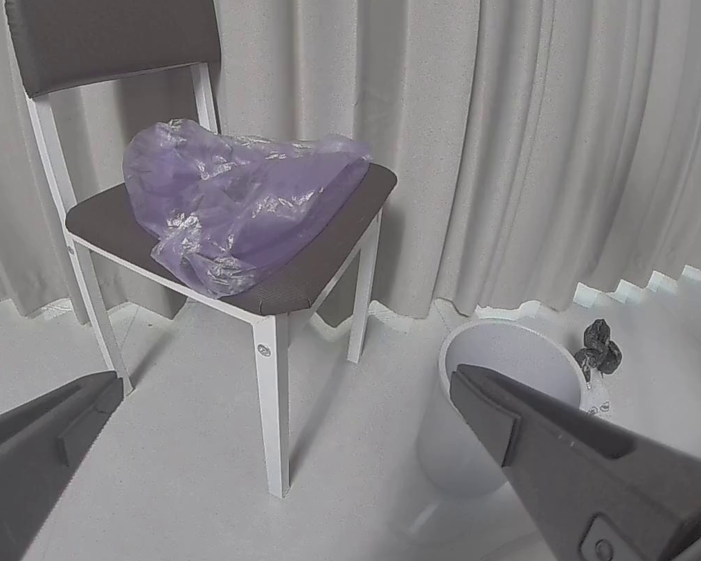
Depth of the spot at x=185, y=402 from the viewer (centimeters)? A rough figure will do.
It's roughly 68 centimeters from the lens.
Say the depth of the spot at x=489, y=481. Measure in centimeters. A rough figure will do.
56 centimeters or so.
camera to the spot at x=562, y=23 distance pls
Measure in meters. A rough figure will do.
0.55 meters.
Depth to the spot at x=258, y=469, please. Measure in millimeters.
Looks like 601 millimeters.
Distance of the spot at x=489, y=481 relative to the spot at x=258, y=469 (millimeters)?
Looks like 381 millimeters.
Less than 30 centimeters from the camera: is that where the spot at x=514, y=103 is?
No
